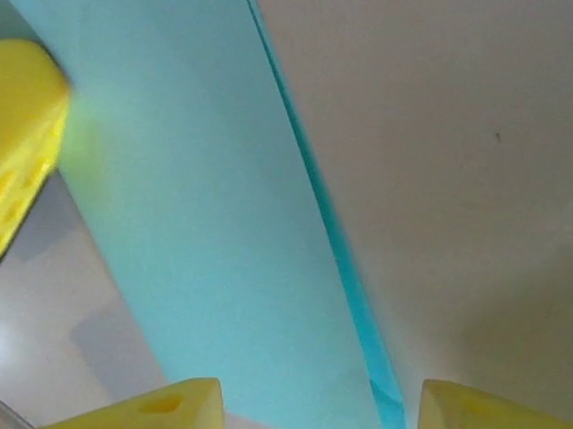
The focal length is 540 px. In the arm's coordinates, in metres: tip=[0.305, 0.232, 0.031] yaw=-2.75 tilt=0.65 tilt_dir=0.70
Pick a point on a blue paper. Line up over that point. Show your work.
Blue paper: at (206, 209)
Going straight down, the gripper lands at: (376, 338)
Error right in the image ≈ -0.044 m
Error up in the image ≈ 0.013 m
Image right, in the arm's axes = (cos(yaw), sin(yaw)) = (cos(-2.75), sin(-2.75)) = (-0.924, -0.382)
Image up, in the arm's axes = (-sin(yaw), cos(yaw)) = (0.382, -0.924)
Move = error right × image right + error up × image up = -0.044 × (-0.924, -0.382) + 0.013 × (0.382, -0.924) = (0.046, 0.005) m
Goal = tip + move = (0.305, 0.232) + (0.046, 0.005) = (0.351, 0.237) m
Distance to move = √(0.046² + 0.005²) = 0.046 m
Lined up to begin with (within 0.02 m)? 0.046 ≥ 0.02, so no
